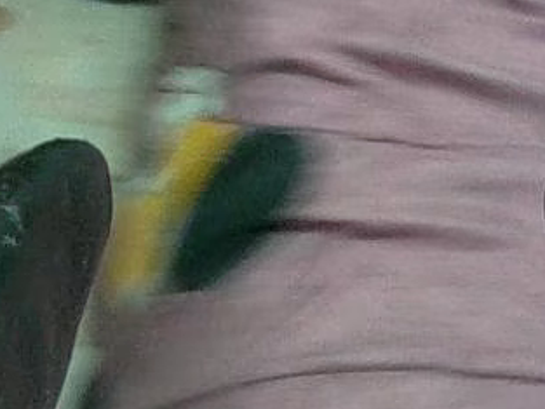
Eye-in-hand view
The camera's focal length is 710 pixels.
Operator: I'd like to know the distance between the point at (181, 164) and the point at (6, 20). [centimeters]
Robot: 70.8
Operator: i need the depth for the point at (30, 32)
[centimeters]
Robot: 98.9
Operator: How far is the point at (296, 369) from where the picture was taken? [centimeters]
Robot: 29.3
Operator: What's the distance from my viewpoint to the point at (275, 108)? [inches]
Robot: 15.4
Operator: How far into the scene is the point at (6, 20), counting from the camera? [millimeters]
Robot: 991
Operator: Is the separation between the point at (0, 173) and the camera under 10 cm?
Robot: yes
